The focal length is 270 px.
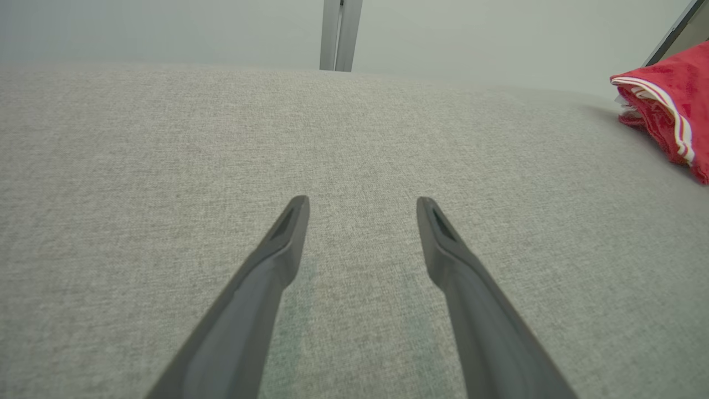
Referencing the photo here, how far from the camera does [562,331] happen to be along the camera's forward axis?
0.12 meters

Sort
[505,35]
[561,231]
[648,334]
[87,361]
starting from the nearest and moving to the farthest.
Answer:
[87,361]
[648,334]
[561,231]
[505,35]

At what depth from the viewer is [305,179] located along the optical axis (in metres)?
0.16

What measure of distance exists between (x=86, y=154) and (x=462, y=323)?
21.0 centimetres

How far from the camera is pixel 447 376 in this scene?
0.341 feet

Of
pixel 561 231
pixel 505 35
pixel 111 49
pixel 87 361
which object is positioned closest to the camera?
pixel 87 361

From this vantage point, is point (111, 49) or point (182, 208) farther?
point (111, 49)

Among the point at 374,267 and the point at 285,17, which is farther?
the point at 285,17

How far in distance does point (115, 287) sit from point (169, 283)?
2.0 centimetres

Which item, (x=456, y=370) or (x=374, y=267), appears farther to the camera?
(x=374, y=267)

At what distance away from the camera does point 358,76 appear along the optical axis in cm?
31.8

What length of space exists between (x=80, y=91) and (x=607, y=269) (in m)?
0.39

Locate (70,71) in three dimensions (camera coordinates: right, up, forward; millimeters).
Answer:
(-257, 107, 227)

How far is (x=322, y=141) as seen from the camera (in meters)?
0.20

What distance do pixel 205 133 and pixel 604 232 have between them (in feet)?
0.92

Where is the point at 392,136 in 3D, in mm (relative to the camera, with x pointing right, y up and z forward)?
(30, 42, 215)

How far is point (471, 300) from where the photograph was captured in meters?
0.07

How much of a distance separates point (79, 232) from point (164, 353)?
0.07 meters

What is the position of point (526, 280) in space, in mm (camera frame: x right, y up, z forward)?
(91, -48, 140)

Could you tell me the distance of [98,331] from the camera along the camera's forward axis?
93 mm

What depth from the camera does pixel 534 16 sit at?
2.092ft

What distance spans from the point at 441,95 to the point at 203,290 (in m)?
0.30

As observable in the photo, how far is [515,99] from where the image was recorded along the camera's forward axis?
1.135 feet
